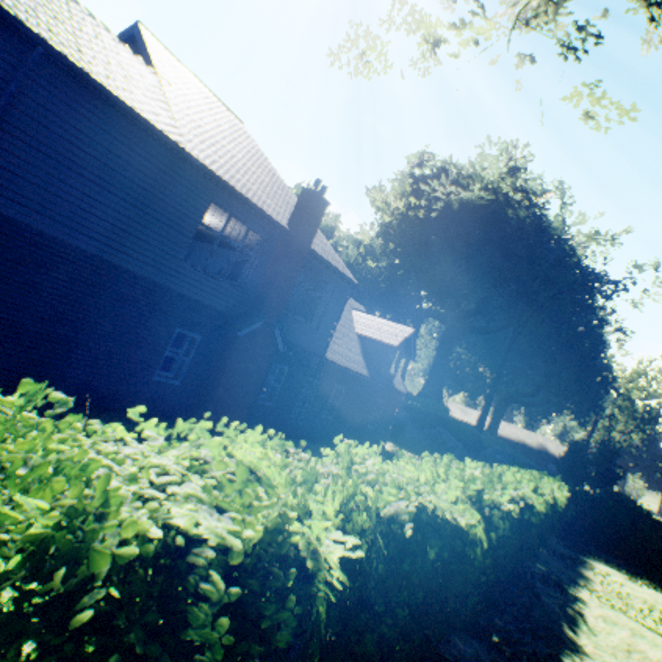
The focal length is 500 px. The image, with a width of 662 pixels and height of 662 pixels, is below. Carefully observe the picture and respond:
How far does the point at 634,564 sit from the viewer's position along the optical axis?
24618mm

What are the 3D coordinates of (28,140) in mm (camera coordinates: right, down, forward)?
(-6187, -3985, 10393)

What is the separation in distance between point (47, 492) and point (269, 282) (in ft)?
49.5

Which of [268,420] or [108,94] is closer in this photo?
[108,94]

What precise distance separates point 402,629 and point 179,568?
16.2 feet

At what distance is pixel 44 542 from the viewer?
2227 mm

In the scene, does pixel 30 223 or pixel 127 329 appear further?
pixel 127 329

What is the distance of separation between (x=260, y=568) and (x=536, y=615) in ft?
35.8

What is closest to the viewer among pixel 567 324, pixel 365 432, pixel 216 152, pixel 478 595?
pixel 478 595

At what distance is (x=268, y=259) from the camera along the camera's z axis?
17.3m

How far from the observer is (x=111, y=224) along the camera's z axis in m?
12.4

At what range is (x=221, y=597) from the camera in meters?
2.73

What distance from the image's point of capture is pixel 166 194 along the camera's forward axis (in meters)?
13.3

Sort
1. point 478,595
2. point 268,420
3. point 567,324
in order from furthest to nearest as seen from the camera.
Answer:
point 567,324
point 268,420
point 478,595

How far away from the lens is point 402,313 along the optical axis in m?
58.0

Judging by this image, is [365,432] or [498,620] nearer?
[498,620]

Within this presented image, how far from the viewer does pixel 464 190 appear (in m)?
49.7

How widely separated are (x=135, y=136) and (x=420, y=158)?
5421 centimetres

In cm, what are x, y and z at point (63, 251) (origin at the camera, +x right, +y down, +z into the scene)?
(-605, -189, 1173)

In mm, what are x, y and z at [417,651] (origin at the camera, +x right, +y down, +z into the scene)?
(1071, 3814, 6475)

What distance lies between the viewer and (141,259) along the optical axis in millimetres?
13389

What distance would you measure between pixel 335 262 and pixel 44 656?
745 inches

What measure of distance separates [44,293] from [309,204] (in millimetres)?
8690
